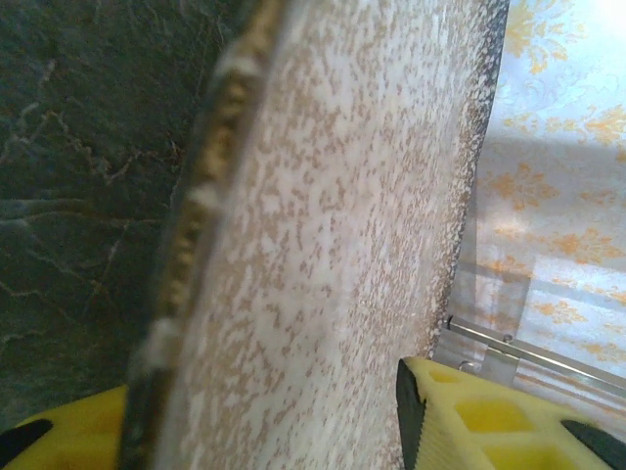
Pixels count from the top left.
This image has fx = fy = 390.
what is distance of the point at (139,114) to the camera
7.3 cm.
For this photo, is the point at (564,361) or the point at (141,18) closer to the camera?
The point at (141,18).
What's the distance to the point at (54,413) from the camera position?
6.8 cm.
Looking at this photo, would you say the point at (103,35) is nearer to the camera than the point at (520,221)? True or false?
True.
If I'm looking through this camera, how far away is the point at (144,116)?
7.4 cm.
